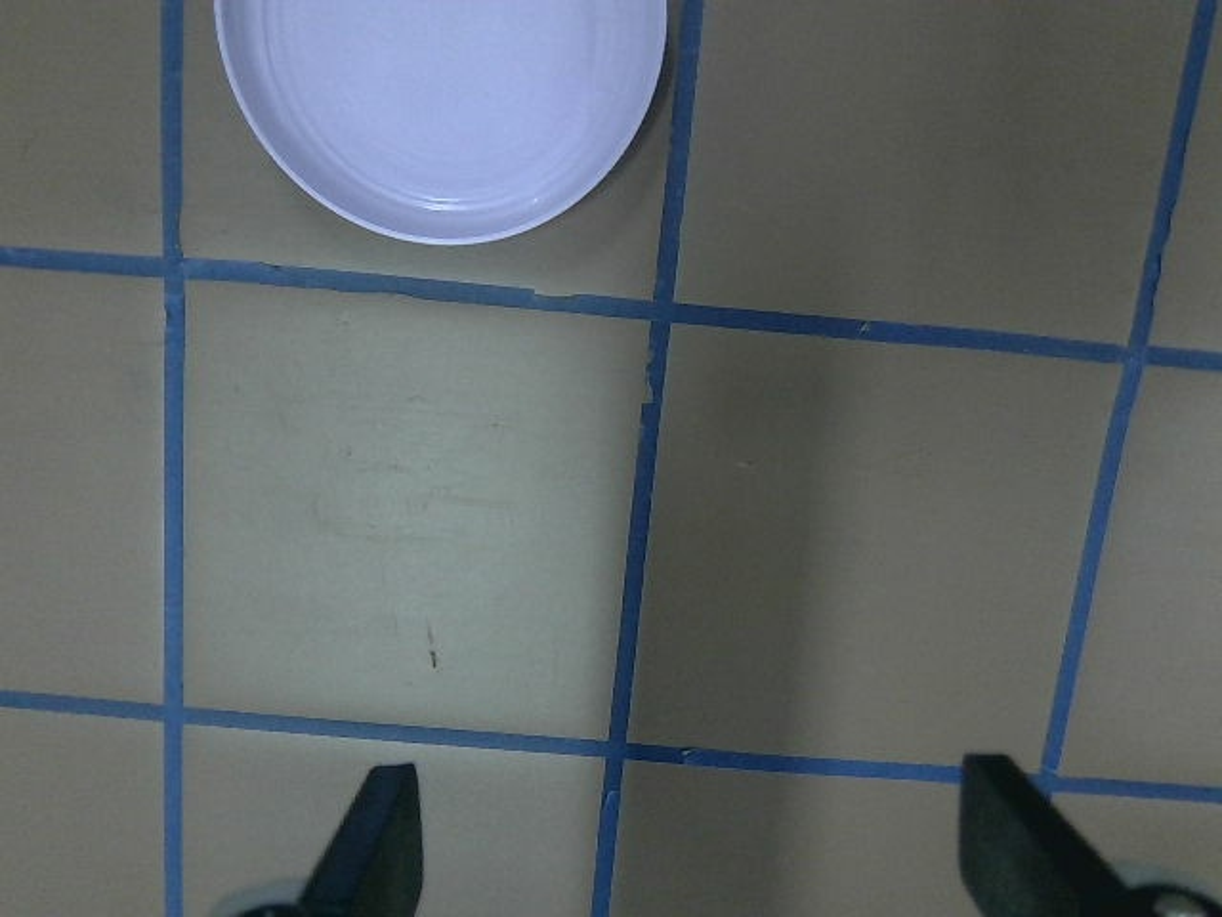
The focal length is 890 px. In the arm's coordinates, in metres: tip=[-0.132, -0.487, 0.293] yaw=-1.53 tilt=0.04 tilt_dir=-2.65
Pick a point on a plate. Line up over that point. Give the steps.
Plate: pixel (447, 123)
Spot straight below the gripper: (633, 485)
Offset right in the image ≈ -0.086 m
Offset up in the image ≈ 0.179 m
Image right, in the arm's axes = (cos(yaw), sin(yaw)) = (cos(-1.53), sin(-1.53)) = (0.041, -0.999)
Image up, in the arm's axes = (-sin(yaw), cos(yaw)) = (0.999, 0.041)
Move = offset right × image right + offset up × image up = -0.086 × (0.041, -0.999) + 0.179 × (0.999, 0.041) = (0.175, 0.093) m
Goal = tip + move = (-0.132, -0.487) + (0.175, 0.093) = (0.043, -0.394) m
Distance to move = √(0.175² + 0.093²) = 0.198 m
Lined up before moving (within 0.02 m)? 0.198 ≥ 0.02, so no
